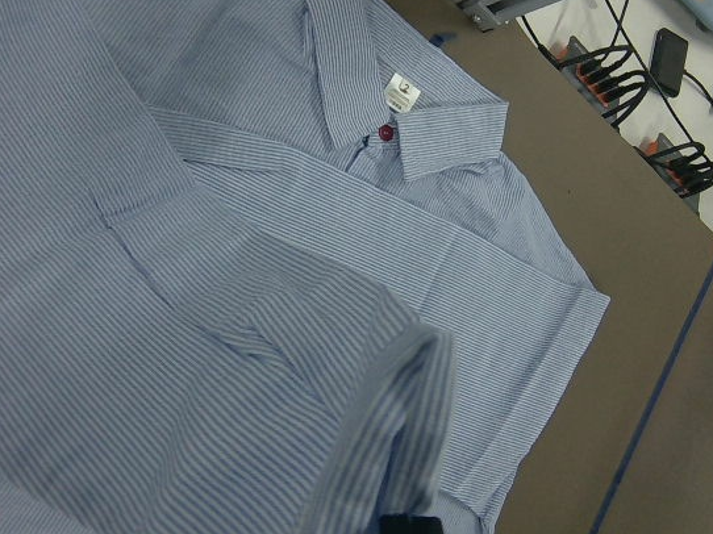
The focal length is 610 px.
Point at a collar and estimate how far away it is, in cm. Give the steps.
Position in the image: (453, 128)
Edges: (313, 32), (466, 163)
Apparent span = √((466 - 313)² + (163 - 32)²) = 201 px
Actual span ≈ 15.5 cm
Depth = focal length × actual span / apparent span = 610 × 15.5 / 201 = 47.0 cm
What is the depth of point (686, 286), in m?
0.62
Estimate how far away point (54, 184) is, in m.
0.34
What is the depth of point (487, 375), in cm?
50.6
